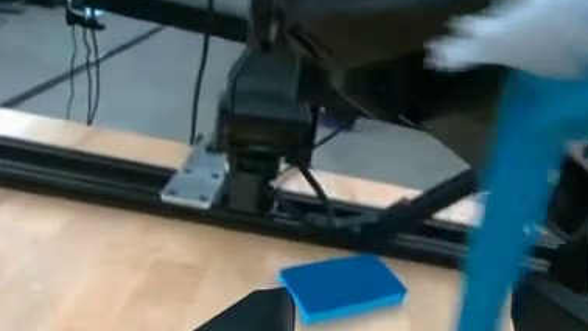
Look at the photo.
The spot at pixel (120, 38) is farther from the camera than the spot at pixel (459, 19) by 356.0 cm.
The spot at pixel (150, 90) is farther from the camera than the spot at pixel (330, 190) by 237.1 cm.
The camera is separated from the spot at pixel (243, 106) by 48.2 cm.
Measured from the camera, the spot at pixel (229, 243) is 50.1 cm away.
